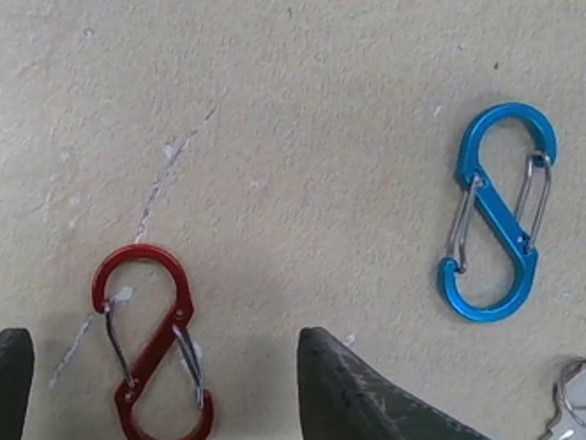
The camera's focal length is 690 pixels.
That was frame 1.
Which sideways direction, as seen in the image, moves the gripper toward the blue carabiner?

Right

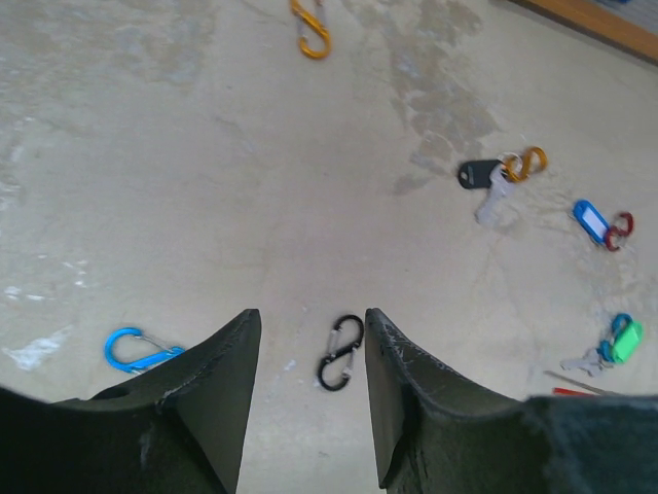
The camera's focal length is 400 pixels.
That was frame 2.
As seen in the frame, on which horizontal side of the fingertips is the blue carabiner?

Left

